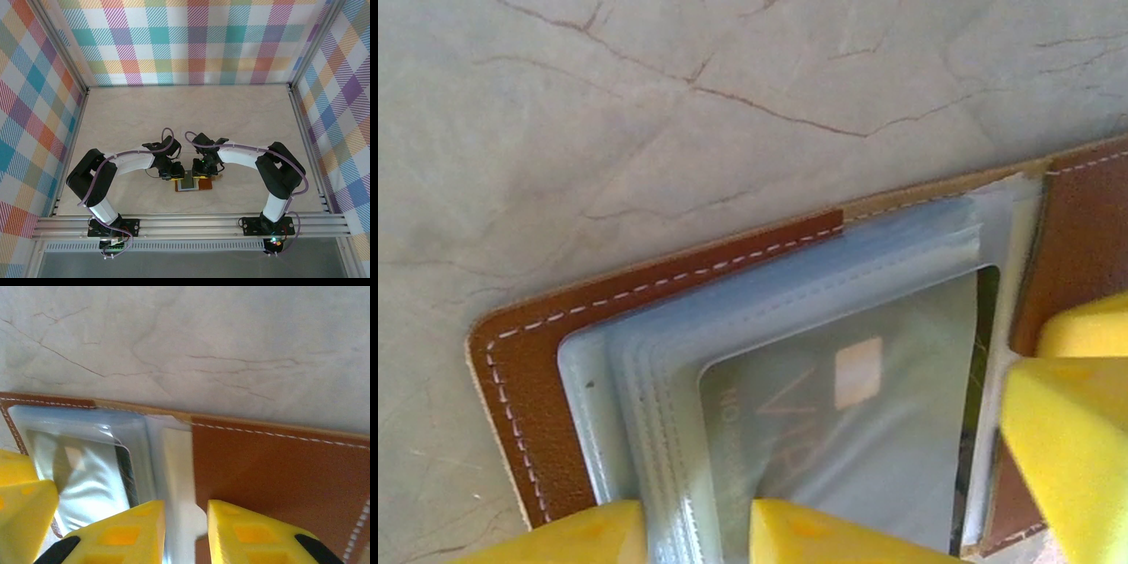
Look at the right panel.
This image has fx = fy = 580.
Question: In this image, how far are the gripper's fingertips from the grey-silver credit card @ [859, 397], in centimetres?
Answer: 3.4 cm

